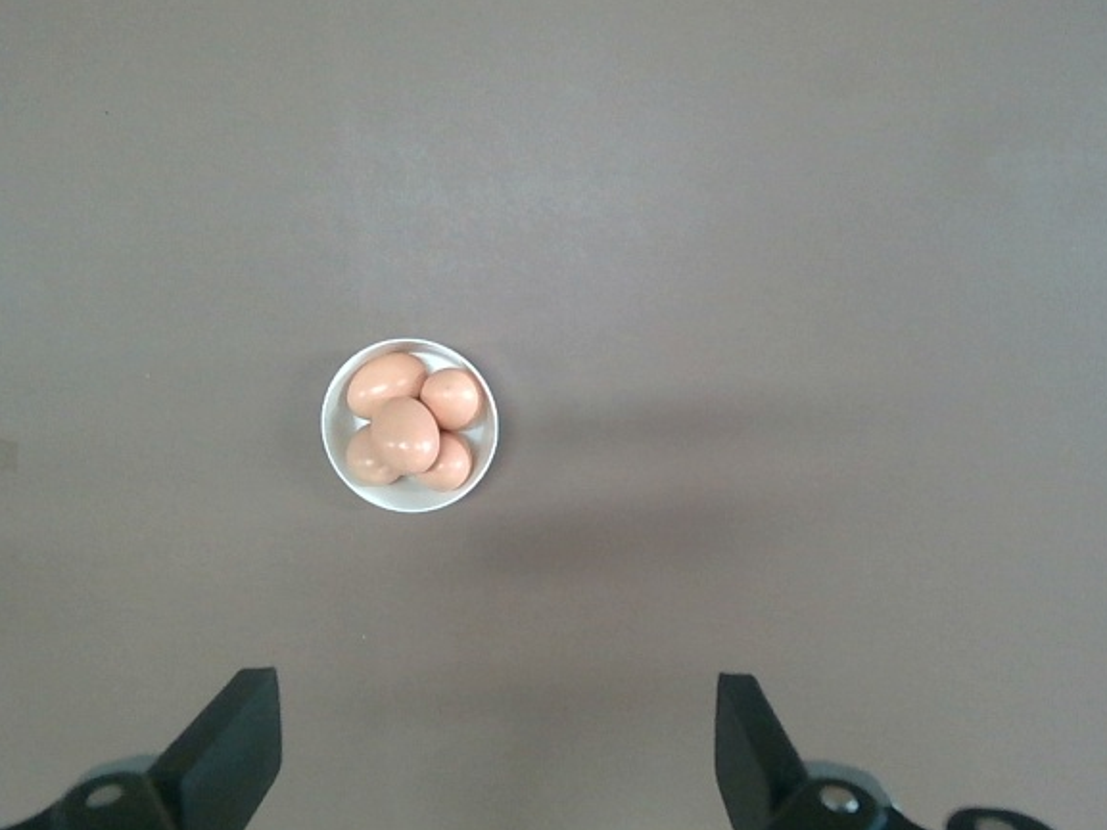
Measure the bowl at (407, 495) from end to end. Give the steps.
Real size ≈ 12.1 cm
Endpoints: (321, 426), (497, 426)
Apparent size = 497 − 321 = 176 px
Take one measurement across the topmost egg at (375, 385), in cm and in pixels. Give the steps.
Real size ≈ 5.7 cm
Endpoints: (346, 399), (423, 364)
Apparent size = √((423 − 346)² + (399 − 364)²) = 85 px
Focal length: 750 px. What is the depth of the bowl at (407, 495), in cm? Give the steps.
Distance from the camera = focal length × real size ÷ apparent size = 750 × 12.1 ÷ 176 = 51.6 cm
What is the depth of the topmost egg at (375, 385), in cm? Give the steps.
Distance from the camera = focal length × real size ÷ apparent size = 750 × 5.7 ÷ 85 = 50.3 cm
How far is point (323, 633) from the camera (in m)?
0.573
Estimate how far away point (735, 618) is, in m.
0.574
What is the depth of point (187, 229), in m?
0.520
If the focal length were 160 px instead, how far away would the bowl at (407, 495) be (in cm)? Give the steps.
Distance from the camera = focal length × real size ÷ apparent size = 160 × 12.1 ÷ 176 = 11.0 cm
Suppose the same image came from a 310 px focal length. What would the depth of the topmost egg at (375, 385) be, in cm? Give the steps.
Distance from the camera = focal length × real size ÷ apparent size = 310 × 5.7 ÷ 85 = 20.8 cm
